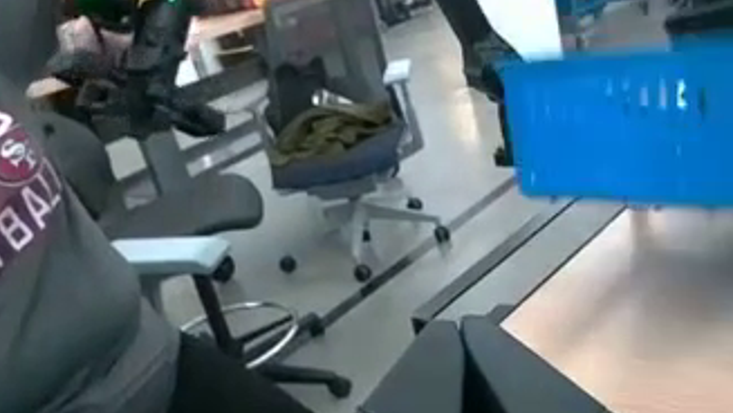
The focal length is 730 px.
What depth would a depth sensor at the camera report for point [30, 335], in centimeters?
67.4
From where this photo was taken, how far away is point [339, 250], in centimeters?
265.5
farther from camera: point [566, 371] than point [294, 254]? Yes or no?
no
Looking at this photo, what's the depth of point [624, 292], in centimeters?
37.1
